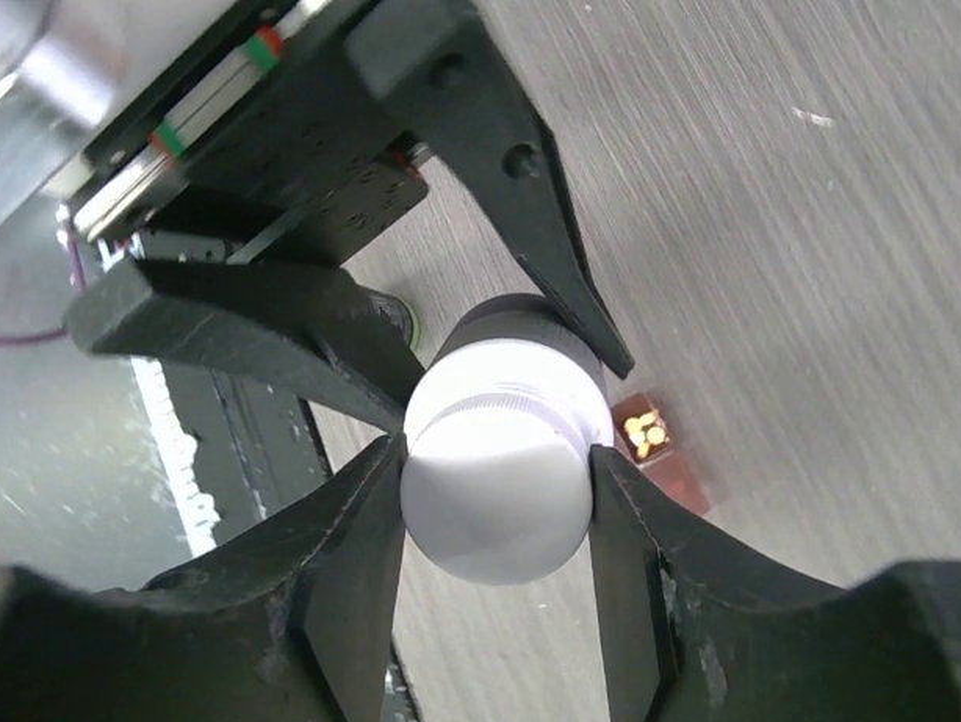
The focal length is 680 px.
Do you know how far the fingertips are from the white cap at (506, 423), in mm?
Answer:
The white cap at (506, 423) is 22 mm away.
